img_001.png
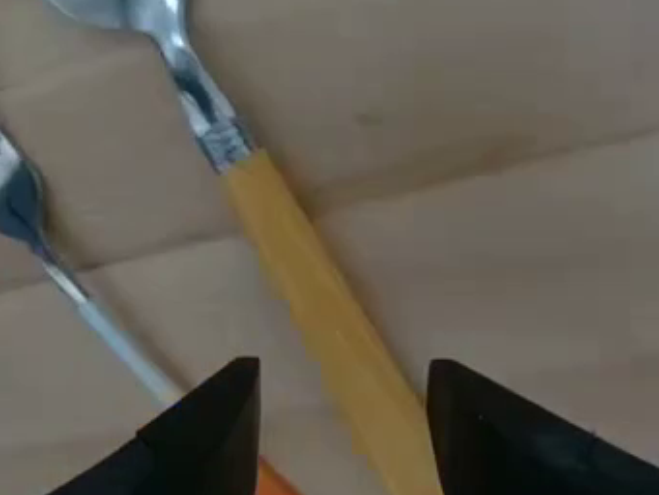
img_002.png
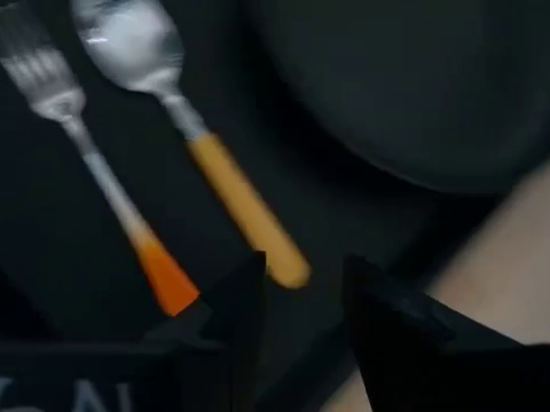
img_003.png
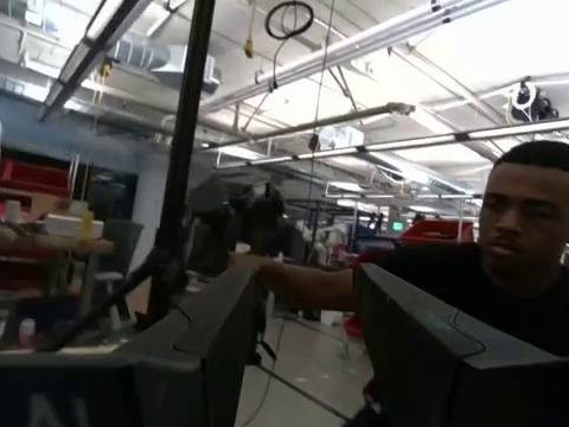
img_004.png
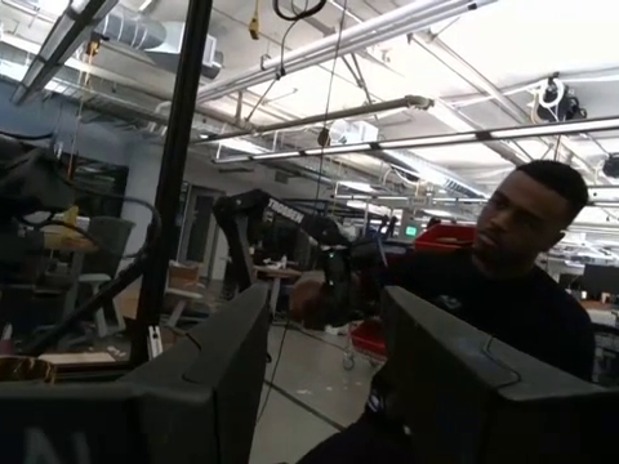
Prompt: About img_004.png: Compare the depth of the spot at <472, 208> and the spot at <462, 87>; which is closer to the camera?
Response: spot at <462, 87>

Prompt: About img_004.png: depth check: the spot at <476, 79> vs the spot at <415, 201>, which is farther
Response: spot at <415, 201>

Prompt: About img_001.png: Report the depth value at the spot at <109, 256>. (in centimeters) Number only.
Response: 15.6

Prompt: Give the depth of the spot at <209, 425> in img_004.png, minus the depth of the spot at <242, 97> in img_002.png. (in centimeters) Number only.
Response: -15.2

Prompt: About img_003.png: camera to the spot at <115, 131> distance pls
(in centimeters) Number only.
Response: 485.5

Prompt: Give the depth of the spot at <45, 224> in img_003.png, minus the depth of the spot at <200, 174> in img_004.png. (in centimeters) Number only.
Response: -290.9

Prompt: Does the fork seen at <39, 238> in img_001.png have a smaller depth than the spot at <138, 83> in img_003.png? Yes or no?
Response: Yes.

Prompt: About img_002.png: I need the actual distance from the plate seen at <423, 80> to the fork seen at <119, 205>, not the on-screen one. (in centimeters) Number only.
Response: 20.3

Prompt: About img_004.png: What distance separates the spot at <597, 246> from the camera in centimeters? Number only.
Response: 475.6

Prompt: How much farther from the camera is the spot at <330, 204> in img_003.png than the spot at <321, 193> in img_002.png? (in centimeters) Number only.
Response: 472.0

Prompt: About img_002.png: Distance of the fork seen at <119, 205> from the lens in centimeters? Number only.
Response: 17.9

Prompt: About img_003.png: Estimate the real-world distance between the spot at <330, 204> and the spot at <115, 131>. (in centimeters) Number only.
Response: 290.1

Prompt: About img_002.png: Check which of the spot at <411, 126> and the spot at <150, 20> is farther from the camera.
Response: spot at <411, 126>

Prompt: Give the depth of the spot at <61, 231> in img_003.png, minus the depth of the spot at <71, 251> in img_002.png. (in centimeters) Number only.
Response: 182.5

